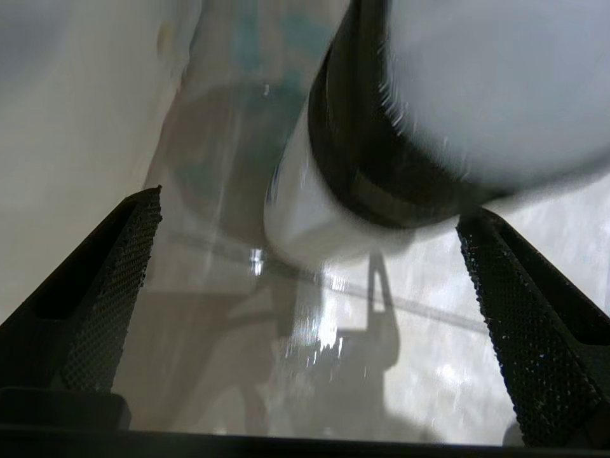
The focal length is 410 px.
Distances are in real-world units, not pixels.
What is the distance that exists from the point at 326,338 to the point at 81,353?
0.654 feet

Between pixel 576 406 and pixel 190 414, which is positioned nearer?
pixel 576 406

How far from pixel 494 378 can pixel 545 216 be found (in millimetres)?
118

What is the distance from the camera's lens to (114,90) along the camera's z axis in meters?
0.190

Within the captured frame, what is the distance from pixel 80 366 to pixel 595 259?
1.094 feet

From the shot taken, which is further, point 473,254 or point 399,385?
point 399,385

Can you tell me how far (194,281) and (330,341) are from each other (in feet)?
0.302

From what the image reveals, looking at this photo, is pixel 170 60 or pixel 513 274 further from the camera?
pixel 170 60

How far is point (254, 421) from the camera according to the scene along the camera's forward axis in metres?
0.237

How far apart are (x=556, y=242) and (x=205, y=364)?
25.1 cm

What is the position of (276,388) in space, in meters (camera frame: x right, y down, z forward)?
(-0.018, 0.096, 0.243)

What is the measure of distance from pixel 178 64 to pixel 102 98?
0.086 m

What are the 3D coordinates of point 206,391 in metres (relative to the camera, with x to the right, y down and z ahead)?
(-0.059, 0.096, 0.235)

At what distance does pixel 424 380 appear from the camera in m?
0.262

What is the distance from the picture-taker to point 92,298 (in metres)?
0.073

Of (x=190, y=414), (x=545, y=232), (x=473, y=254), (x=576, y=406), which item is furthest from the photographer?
(x=545, y=232)

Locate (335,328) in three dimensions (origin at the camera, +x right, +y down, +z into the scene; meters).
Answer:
(0.018, 0.062, 0.257)

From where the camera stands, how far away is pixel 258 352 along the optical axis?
24.5cm

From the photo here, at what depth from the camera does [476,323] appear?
27.6cm

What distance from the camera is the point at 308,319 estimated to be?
0.254m

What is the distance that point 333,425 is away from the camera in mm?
245

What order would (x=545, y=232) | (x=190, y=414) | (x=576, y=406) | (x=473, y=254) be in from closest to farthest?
(x=576, y=406), (x=473, y=254), (x=190, y=414), (x=545, y=232)

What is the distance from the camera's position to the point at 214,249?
24.7 cm
